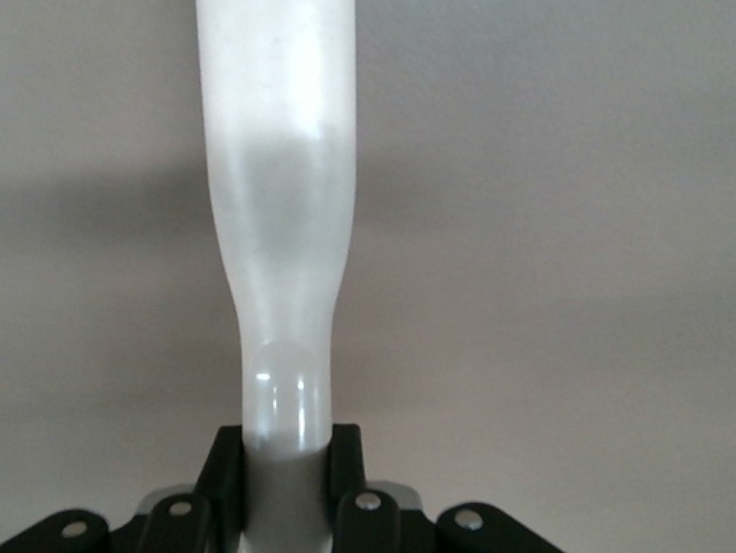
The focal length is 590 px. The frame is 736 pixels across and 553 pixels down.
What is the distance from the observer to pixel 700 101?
229 millimetres

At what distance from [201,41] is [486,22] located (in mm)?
116

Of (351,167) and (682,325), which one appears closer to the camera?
(351,167)

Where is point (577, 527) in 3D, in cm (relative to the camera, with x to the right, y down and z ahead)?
(9.9, 11.9, 29.3)

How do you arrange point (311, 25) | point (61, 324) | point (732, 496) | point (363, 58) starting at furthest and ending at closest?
point (732, 496)
point (61, 324)
point (363, 58)
point (311, 25)

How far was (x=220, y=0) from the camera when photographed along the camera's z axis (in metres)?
0.13

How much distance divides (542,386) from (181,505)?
0.618 feet

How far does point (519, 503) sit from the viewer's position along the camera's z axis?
0.29 m

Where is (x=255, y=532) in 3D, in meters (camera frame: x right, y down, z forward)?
(-0.028, 0.064, 0.148)

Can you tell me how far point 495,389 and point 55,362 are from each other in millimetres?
196

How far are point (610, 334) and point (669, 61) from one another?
112mm

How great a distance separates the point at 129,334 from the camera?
0.823 feet

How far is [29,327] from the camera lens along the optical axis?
0.810 ft

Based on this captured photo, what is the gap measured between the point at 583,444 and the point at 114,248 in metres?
0.23

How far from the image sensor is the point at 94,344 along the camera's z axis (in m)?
0.25

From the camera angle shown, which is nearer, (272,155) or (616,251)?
(272,155)

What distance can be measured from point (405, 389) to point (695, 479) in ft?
0.47

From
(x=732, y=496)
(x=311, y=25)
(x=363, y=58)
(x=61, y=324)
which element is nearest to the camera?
(x=311, y=25)

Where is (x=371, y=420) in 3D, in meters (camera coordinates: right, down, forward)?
(0.001, 0.064, 0.269)

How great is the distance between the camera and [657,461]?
283 millimetres

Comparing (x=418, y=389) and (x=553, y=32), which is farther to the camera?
(x=418, y=389)

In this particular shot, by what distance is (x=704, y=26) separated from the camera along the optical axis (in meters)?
0.22

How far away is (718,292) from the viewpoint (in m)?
0.26
